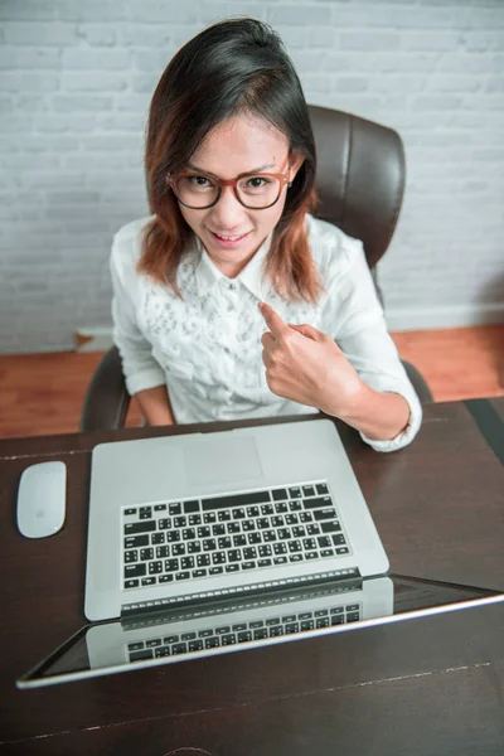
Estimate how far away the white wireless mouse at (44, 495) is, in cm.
87.6
